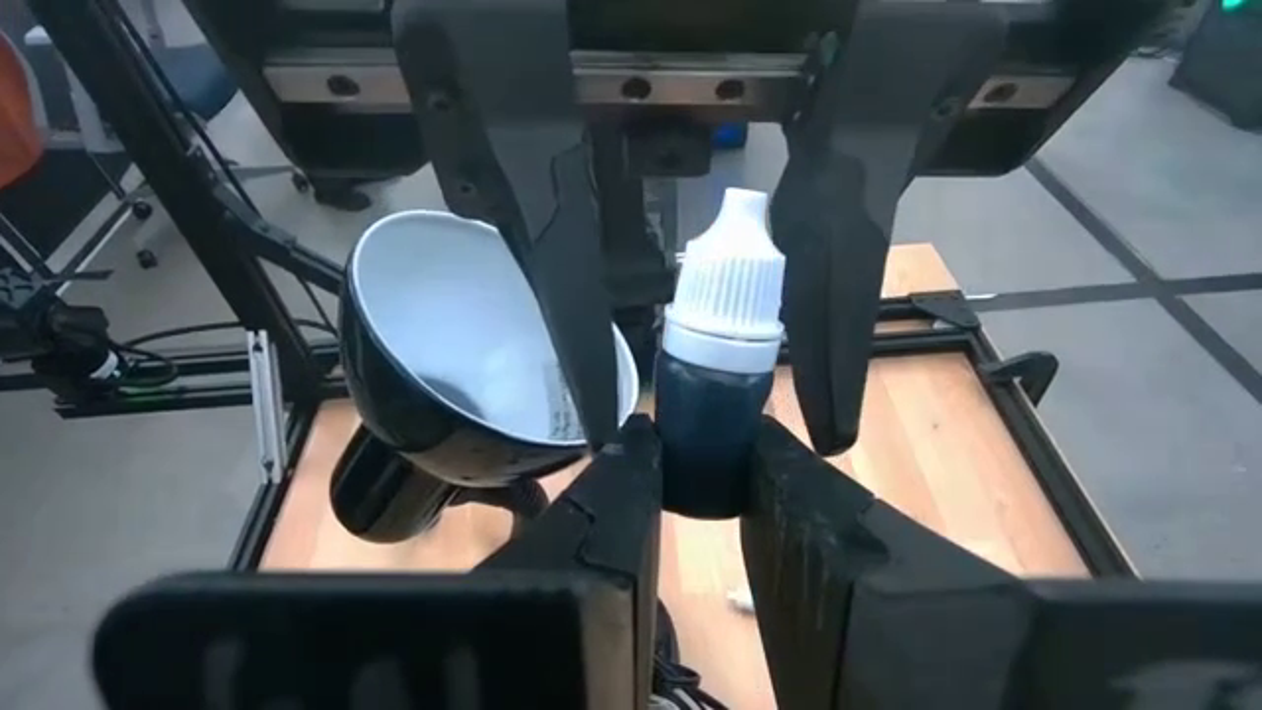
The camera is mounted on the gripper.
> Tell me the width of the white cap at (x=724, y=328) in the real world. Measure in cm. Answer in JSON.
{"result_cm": 1.5}
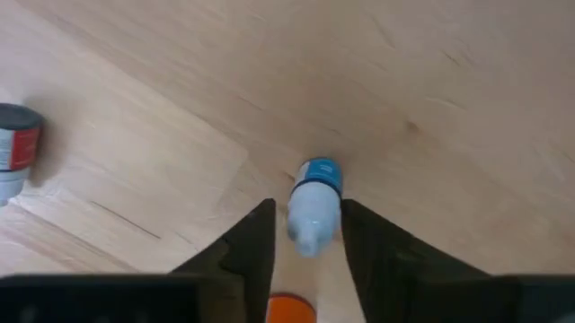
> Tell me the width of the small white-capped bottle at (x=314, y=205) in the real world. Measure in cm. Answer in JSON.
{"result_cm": 1.7}
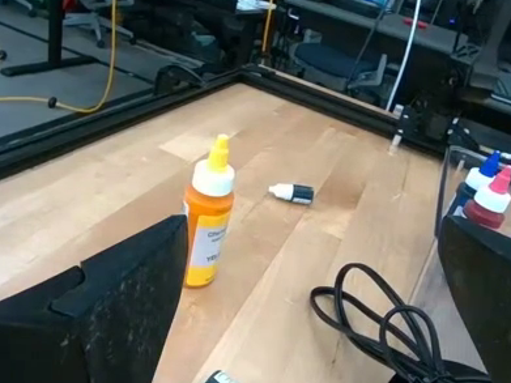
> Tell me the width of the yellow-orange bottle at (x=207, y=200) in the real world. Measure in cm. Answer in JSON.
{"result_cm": 3.0}
